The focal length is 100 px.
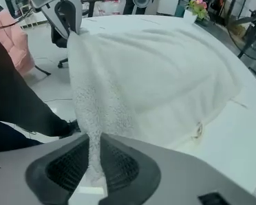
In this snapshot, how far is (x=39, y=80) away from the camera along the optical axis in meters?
0.93

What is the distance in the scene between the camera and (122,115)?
0.453ft

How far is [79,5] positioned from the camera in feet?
0.53

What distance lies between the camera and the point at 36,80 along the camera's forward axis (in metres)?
0.92

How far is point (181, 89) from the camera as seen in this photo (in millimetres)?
203

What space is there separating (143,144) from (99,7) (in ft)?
9.15

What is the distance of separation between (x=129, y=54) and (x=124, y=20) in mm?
250

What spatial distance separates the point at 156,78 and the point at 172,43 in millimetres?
186

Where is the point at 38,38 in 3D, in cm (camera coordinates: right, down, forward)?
(-175.8, -126.4, 131.8)

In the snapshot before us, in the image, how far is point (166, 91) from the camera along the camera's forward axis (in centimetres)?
19.1

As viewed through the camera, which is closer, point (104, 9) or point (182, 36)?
point (182, 36)

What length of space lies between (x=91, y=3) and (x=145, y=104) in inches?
48.62

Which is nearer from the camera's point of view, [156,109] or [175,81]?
[156,109]

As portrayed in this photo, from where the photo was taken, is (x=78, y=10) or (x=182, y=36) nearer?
(x=78, y=10)

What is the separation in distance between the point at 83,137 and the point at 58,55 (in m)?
1.60

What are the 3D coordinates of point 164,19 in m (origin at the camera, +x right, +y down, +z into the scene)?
(0.207, -0.396, 0.432)

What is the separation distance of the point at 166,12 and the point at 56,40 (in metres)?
2.75

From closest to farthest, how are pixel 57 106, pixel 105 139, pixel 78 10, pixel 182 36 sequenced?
pixel 105 139 → pixel 78 10 → pixel 182 36 → pixel 57 106

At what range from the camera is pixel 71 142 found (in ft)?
0.29

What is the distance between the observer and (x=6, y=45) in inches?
20.34

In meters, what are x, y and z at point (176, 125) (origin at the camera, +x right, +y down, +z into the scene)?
(0.076, 0.037, 0.167)

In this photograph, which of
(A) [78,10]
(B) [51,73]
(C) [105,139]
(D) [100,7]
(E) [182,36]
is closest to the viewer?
(C) [105,139]

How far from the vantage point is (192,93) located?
0.675ft
